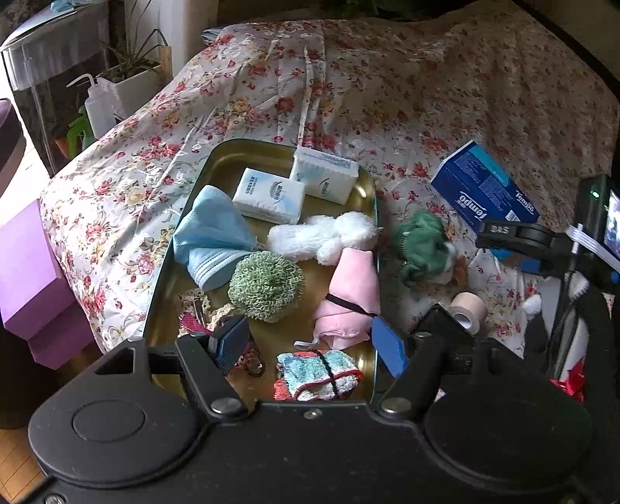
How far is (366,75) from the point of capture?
39.2 centimetres

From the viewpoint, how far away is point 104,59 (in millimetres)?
513

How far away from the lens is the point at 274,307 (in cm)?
23.1

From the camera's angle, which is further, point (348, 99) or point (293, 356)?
point (348, 99)

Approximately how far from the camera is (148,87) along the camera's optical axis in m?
0.470

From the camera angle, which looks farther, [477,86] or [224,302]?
[477,86]

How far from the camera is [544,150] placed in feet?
1.762

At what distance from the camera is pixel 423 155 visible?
1.367 ft

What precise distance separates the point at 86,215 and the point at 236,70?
27.9 cm

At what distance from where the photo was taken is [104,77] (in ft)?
1.404

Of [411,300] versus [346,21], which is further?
[346,21]

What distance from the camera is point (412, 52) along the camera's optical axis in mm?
514

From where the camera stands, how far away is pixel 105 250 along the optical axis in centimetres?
25.8

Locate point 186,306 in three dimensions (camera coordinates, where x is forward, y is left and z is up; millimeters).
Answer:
(242, 115, -48)

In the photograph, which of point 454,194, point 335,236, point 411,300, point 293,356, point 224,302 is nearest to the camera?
point 293,356

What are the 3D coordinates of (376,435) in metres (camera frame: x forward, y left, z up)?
(0.051, -0.013, -0.038)

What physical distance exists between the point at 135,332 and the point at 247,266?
0.436 ft

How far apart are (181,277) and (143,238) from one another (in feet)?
0.240

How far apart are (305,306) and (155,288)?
5.58 inches

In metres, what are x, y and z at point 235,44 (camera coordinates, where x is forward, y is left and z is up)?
(0.346, 0.118, 0.317)

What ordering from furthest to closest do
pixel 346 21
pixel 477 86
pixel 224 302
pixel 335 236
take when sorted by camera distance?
pixel 477 86 → pixel 346 21 → pixel 335 236 → pixel 224 302

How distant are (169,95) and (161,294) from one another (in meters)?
0.337

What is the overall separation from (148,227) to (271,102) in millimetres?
234
